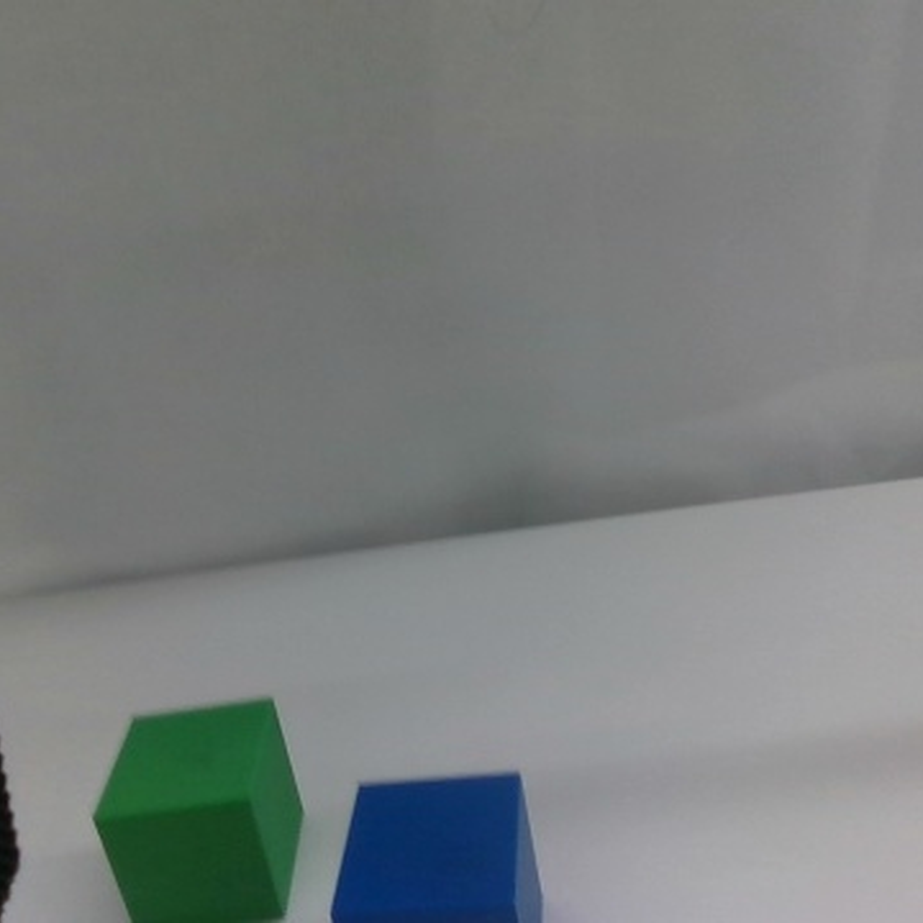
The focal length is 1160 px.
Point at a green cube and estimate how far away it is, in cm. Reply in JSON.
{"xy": [198, 816], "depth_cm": 35.9}
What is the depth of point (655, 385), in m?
0.580
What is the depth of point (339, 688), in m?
0.490
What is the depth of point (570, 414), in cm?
58.4
